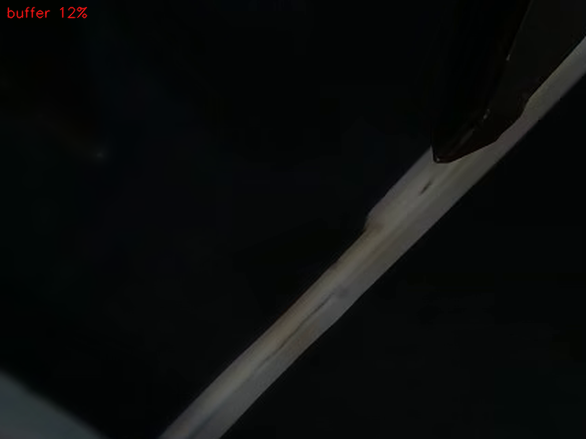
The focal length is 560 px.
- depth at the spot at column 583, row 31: 7.3 cm.
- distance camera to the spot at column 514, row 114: 8.5 cm.
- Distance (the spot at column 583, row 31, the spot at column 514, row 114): 1.6 cm.
